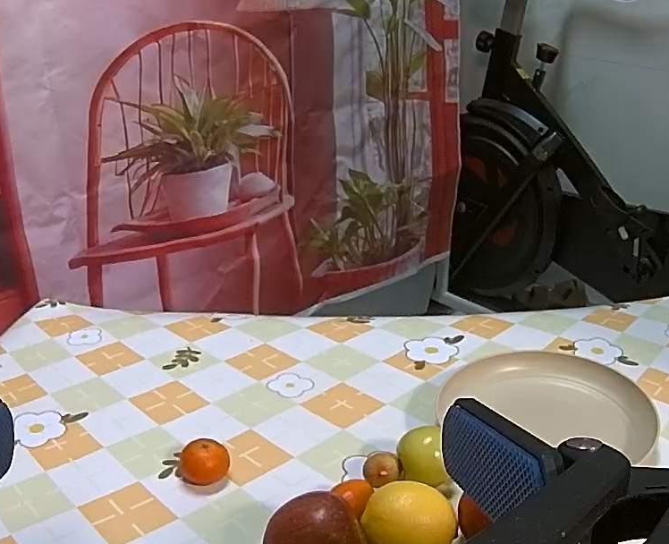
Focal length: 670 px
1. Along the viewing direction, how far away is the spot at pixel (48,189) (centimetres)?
Roughly 92 centimetres from the viewpoint.
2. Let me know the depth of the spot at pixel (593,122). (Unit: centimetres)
Looks like 166 centimetres.
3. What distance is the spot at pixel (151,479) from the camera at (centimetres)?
I'd estimate 49 centimetres.
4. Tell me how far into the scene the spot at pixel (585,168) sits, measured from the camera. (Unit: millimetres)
Approximately 1435 millimetres.
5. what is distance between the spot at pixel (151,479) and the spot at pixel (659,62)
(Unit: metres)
~1.52 metres
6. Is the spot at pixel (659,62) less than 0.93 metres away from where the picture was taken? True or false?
False.
